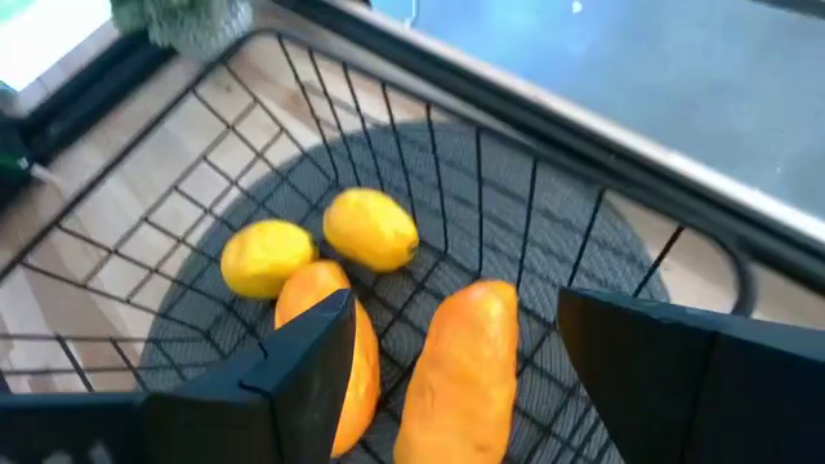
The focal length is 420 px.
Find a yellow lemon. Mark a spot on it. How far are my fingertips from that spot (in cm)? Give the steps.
Where the fingertips would meet: at (460, 303), depth ≈ 10.9 cm
Yellow lemon: at (370, 231), depth ≈ 26.5 cm
Forward = object depth − fingertip depth = 26.5 − 10.9 = 15.6 cm
Right of the fingertips ≈ -4.2 cm
Down from the fingertips ≈ -1.9 cm
Straight-line distance = √(forward² + right² + down²) = √(15.6² + (-4.2)² + (-1.9)²) = 16.3 cm
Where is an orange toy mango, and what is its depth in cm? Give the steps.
Location: (456, 418)
Edges: (415, 366), (515, 383)
Apparent span = √((515 − 415)² + (383 − 366)²) = 101 px
Real span ≈ 5.2 cm
Depth = focal length × real span ÷ apparent span = 420 × 5.2 ÷ 101 = 21.6 cm
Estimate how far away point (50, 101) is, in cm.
47.3
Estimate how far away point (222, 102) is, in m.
0.429
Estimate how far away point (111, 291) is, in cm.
35.9
